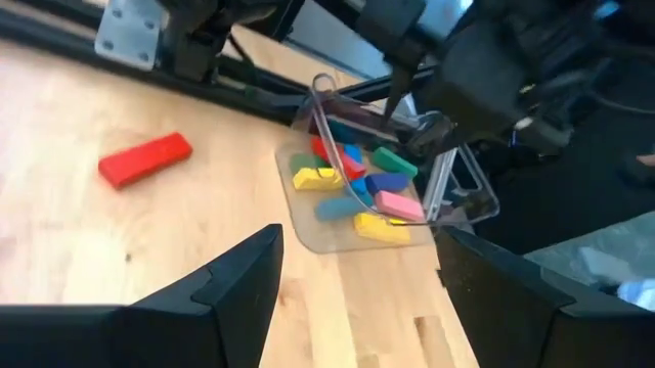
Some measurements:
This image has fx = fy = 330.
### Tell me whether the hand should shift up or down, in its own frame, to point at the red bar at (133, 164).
Down.

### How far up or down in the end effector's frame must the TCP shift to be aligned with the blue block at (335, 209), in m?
Down: 0.107 m.

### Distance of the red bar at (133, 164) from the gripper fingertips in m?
0.248 m.

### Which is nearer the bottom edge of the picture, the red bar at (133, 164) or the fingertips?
The fingertips.

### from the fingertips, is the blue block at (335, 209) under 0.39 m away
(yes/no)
Yes.

